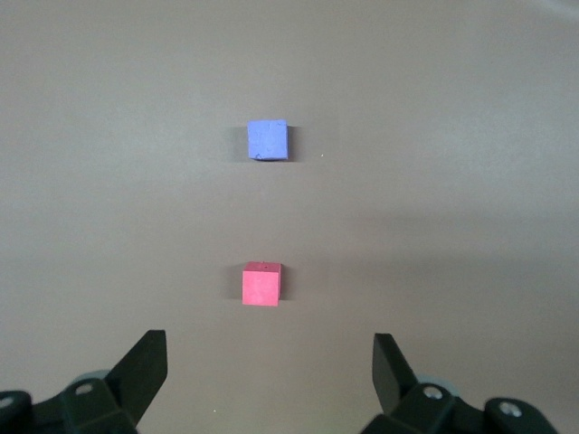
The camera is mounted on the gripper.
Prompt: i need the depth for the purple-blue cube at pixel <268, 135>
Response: approximately 553 mm

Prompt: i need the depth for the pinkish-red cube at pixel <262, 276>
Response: approximately 584 mm

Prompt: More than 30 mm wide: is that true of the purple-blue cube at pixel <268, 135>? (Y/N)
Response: Y

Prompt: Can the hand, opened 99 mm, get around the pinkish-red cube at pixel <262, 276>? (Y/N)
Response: Y

